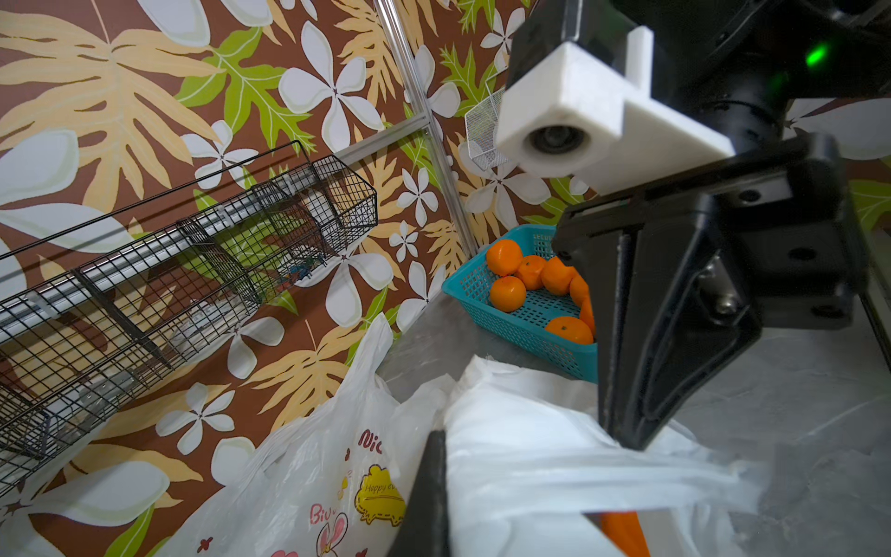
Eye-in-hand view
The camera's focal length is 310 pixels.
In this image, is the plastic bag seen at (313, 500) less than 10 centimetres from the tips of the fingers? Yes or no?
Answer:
no
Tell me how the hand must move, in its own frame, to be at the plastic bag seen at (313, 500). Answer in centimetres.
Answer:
Go 15 centimetres left, 30 centimetres down and 15 centimetres forward.
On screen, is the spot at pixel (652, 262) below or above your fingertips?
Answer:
In the camera image, the spot at pixel (652, 262) is above the fingertips.
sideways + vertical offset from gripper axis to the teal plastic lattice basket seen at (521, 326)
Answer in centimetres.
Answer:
You'd move 11 centimetres right and 18 centimetres down.
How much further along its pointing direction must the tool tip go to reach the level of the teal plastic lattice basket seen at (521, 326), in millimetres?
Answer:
316 millimetres.
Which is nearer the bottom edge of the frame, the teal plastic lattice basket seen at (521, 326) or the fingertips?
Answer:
The fingertips are nearer the bottom of the frame than the teal plastic lattice basket seen at (521, 326).
